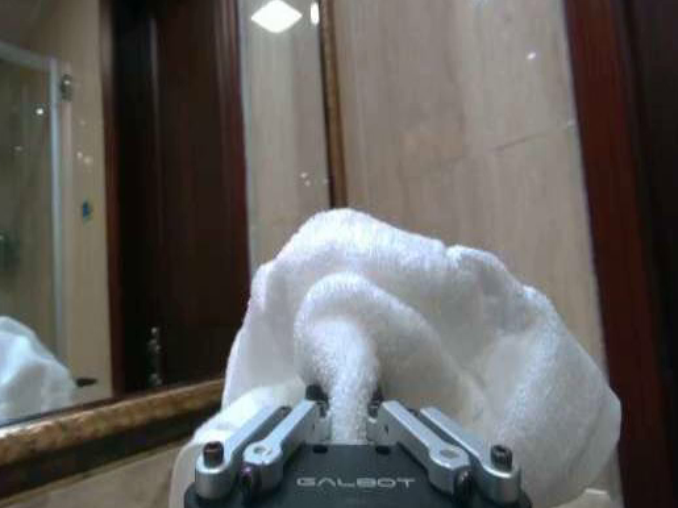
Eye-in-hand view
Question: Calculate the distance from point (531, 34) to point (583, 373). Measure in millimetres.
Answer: ~635 mm.

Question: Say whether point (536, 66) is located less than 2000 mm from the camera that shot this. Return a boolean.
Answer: True

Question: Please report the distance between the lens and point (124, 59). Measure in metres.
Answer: ~1.691 m.

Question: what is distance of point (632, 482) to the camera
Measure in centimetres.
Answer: ~59.6 cm.

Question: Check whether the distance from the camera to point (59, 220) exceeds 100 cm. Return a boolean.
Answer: True

